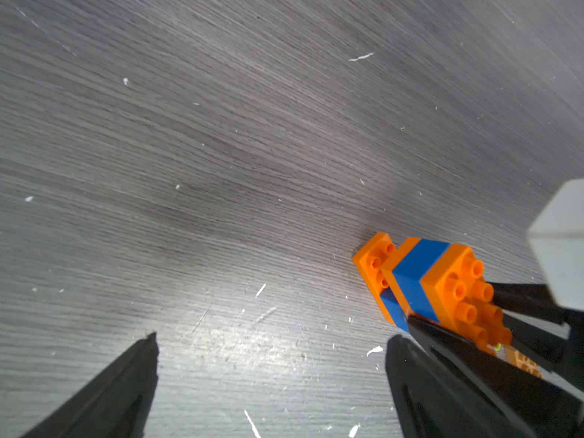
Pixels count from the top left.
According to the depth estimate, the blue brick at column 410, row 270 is 14 centimetres from the camera.
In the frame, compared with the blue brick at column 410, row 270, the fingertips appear lower.
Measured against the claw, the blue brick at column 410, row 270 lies right.
